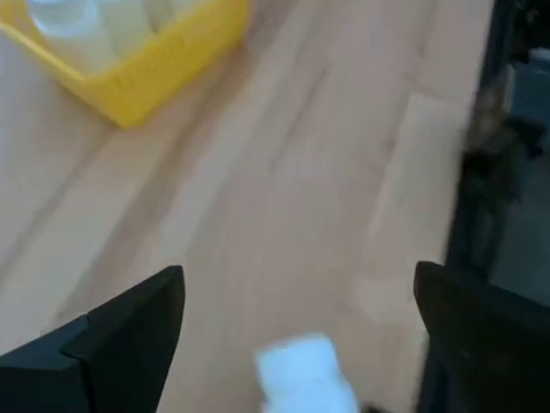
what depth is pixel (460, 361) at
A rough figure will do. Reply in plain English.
In camera coordinates, pixel (460, 361) has a depth of 9 cm.
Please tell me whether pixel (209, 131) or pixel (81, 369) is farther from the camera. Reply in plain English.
Between pixel (81, 369) and pixel (209, 131), the one that lies farther from the camera is pixel (209, 131).
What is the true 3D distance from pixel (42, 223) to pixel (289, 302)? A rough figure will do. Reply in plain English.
Pixel (289, 302) lies at a distance from pixel (42, 223) of about 15 cm.
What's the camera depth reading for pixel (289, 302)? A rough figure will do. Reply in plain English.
The camera depth at pixel (289, 302) is 20 cm.
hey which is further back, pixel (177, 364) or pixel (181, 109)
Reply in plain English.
Of pixel (177, 364) and pixel (181, 109), the one farther from the camera is pixel (181, 109).
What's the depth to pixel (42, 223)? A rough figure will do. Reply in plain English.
Measured from the camera, pixel (42, 223) is 22 cm away.
